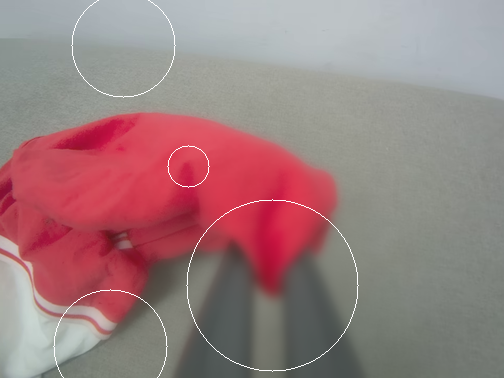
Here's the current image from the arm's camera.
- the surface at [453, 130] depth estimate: 283 millimetres
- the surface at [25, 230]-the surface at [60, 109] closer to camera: The surface at [25, 230]
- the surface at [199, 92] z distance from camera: 326 millimetres
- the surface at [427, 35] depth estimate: 396 millimetres
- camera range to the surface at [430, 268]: 206 millimetres
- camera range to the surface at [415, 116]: 295 millimetres
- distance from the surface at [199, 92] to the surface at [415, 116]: 267 millimetres
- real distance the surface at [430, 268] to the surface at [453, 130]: 178 millimetres
